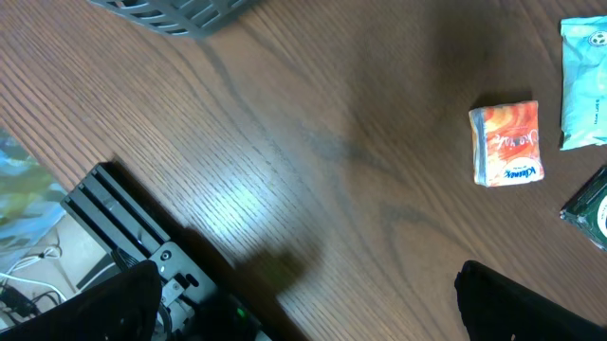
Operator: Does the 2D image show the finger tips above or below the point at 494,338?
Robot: Above.
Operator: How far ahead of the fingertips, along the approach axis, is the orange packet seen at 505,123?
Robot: About 7.5 inches.
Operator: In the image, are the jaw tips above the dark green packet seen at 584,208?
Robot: No.
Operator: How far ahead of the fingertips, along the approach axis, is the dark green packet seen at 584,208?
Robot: About 6.8 inches.
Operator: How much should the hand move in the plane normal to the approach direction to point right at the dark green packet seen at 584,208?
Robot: Right: 10.3 inches and down: 3.4 inches.
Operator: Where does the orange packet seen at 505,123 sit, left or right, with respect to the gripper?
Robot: Right.
